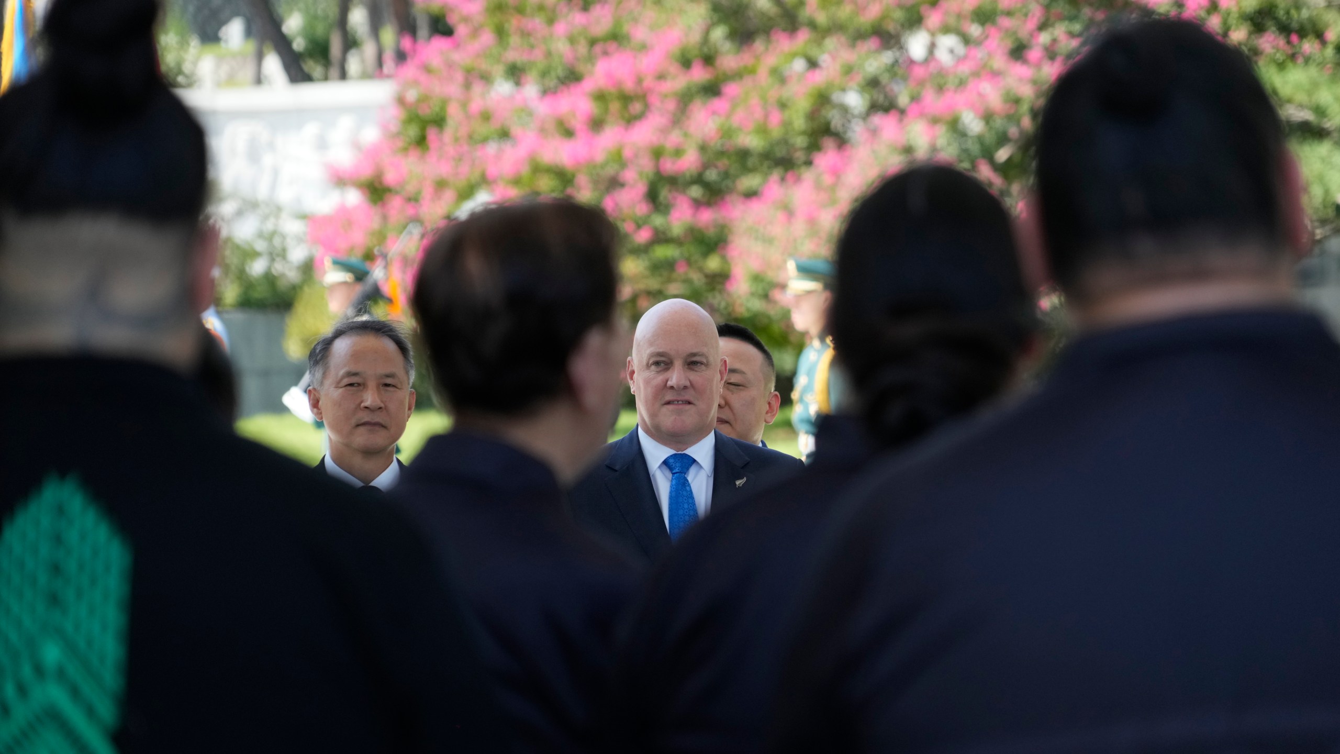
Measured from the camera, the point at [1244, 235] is 1.80 meters away.
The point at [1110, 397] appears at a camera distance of 1.76 meters.
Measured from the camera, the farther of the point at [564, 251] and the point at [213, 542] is the point at [564, 251].
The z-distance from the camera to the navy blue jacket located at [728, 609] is 2.10 meters.
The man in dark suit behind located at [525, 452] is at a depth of 2.24 meters.
